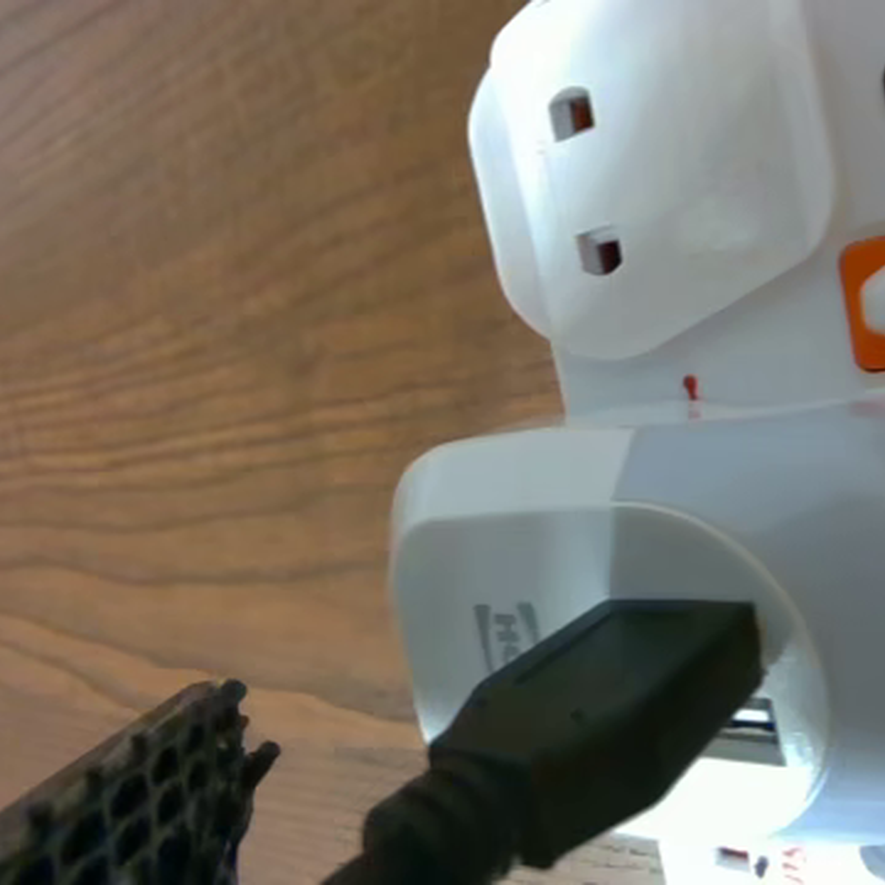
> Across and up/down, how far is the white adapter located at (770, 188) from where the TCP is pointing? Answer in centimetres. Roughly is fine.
2 centimeters to the right, then 6 centimeters up
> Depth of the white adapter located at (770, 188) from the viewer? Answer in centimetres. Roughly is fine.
9 centimeters
